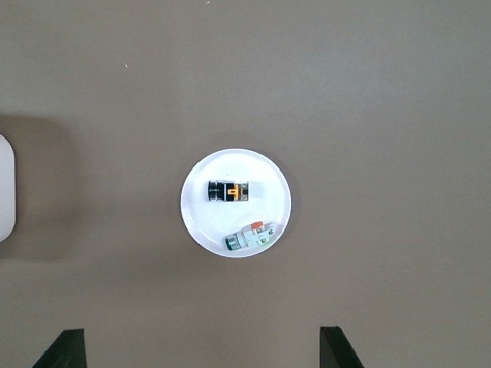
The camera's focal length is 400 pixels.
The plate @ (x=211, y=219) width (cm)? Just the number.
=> 18.3
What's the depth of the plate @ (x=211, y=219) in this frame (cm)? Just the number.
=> 68.5
